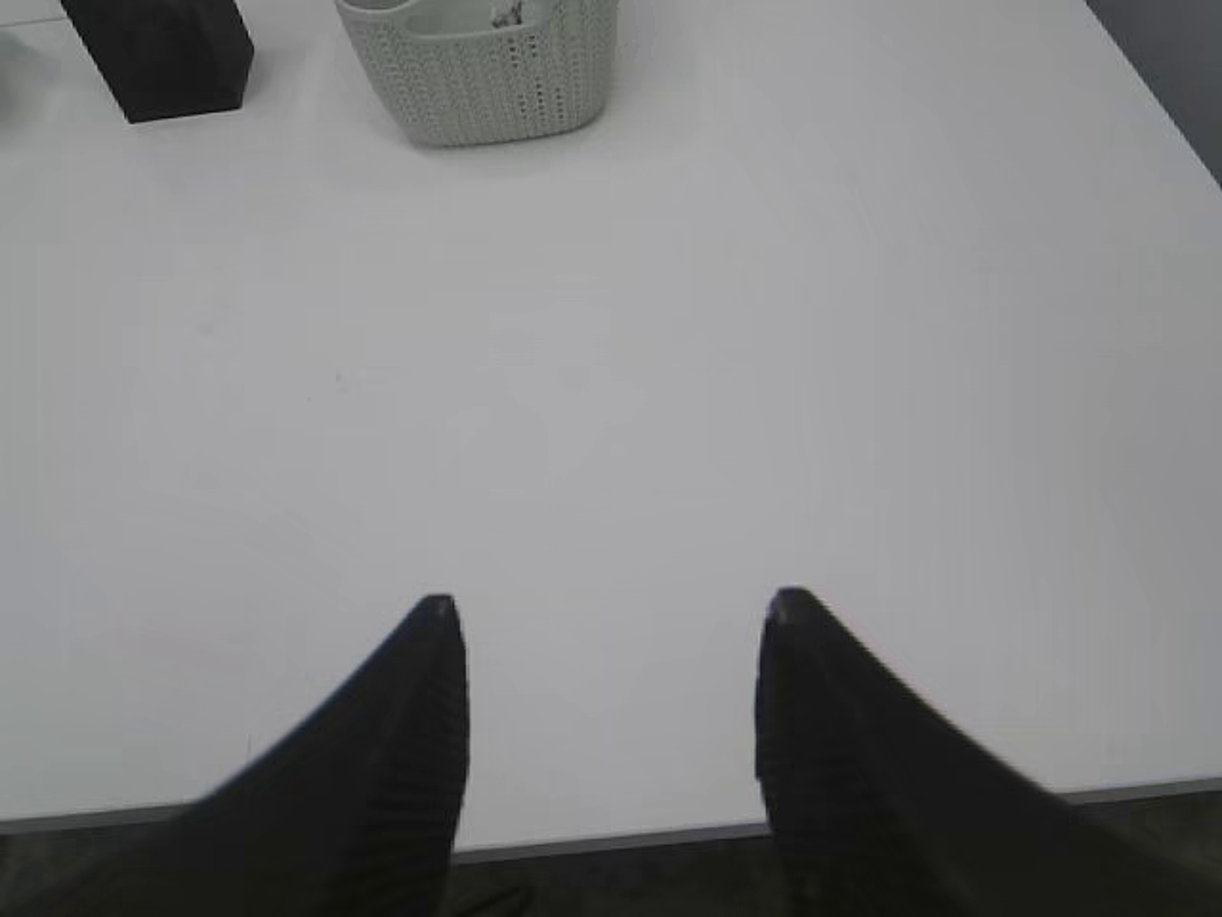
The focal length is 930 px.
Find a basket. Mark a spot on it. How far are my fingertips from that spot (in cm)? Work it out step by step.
Where the fingertips would meet: at (606, 618), depth ≈ 12.1 cm
Basket: at (461, 81), depth ≈ 50.5 cm
Ahead = object depth - fingertip depth = 50.5 - 12.1 = 38.4 cm
Right of the fingertips ≈ -8.1 cm
Down from the fingertips ≈ -20.8 cm
Distance = √(ahead² + right² + down²) = √(38.4² + (-8.1)² + (-20.8)²) = 44.4 cm
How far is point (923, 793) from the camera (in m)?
0.07
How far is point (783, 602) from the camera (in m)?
0.11
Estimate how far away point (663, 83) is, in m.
0.57
